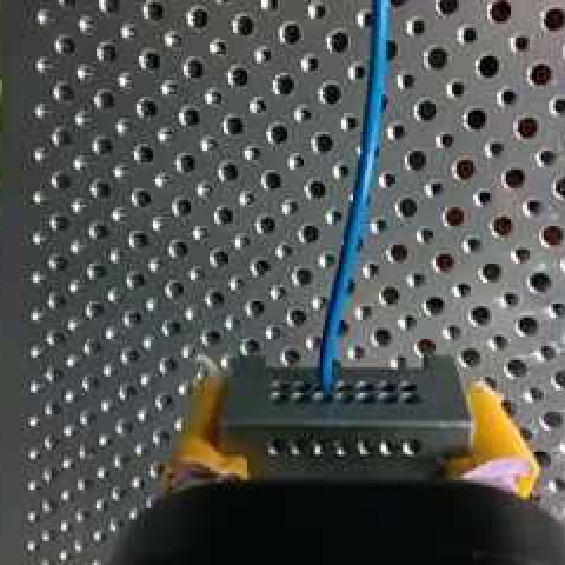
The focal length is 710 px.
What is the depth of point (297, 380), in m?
0.12
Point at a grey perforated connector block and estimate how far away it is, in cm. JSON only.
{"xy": [377, 429], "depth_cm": 11.4}
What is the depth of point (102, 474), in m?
0.38
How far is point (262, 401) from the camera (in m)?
0.12
